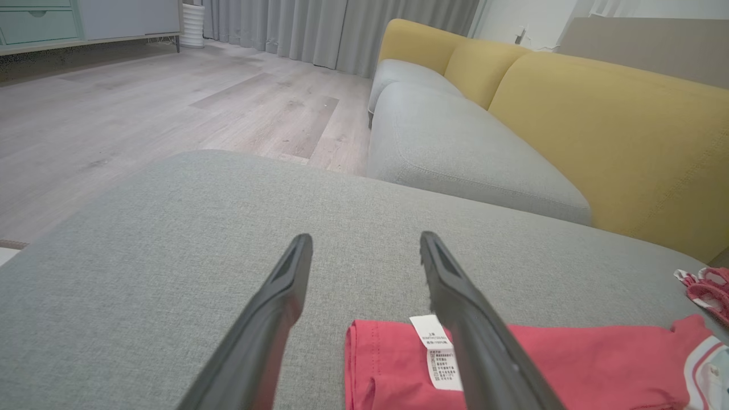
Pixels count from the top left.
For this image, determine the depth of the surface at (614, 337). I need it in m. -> About 0.25m from the camera.
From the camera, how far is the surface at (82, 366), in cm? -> Depth: 17cm.
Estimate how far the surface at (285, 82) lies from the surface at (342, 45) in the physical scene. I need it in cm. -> My estimate is 139cm.
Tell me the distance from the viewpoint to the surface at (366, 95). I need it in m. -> It's roughly 2.64m from the lens.
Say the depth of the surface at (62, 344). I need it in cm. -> Roughly 17cm.
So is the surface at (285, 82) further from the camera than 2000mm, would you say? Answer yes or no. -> yes
